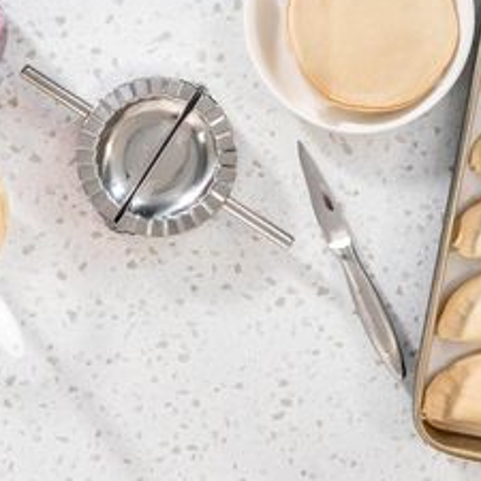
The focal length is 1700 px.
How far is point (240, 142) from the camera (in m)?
1.115
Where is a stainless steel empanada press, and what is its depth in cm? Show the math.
Pixel: (157, 157)
Opposite edges: (22, 69), (291, 242)
Span in pixels = sqrt((291 - 22)^2 + (242 - 69)^2) = 320 px
Actual span: about 20.8 cm
Depth = focal length * actual span / span in pixels = 1700 * 20.8 / 320 = 110.5 cm
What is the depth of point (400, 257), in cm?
111.8
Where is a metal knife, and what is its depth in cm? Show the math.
Pixel: (351, 266)
Opposite edges: (298, 142), (400, 379)
Span in pixels = sqrt((400 - 298)^2 + (379 - 142)^2) = 258 px
Actual span: about 16.7 cm
Depth = focal length * actual span / span in pixels = 1700 * 16.7 / 258 = 110.0 cm
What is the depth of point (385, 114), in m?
1.096
